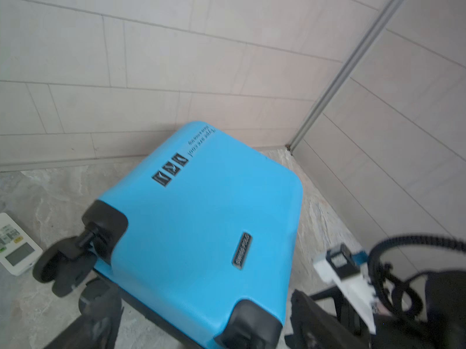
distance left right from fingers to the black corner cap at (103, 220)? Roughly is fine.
131 mm to the left
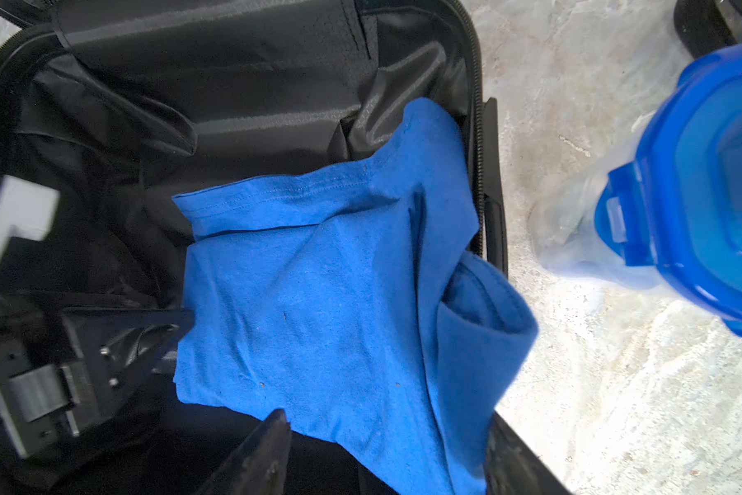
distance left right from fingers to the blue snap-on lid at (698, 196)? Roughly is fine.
106 mm to the right
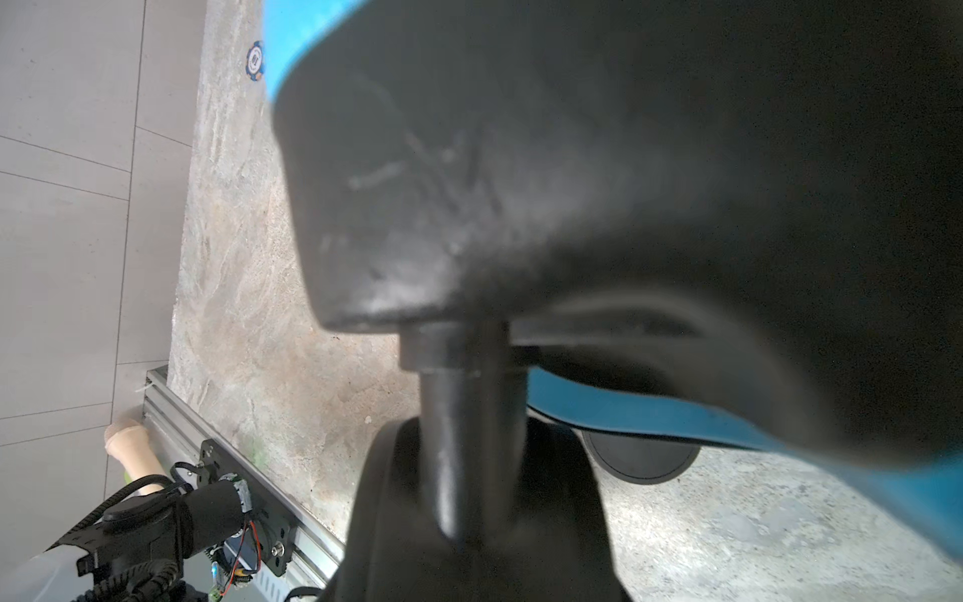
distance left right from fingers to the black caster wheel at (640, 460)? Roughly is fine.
114 mm to the right
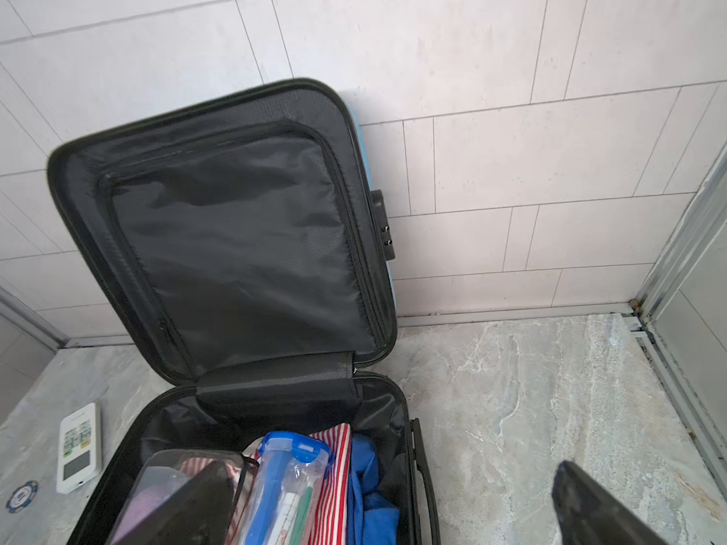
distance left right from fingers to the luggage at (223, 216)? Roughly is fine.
195 mm to the left
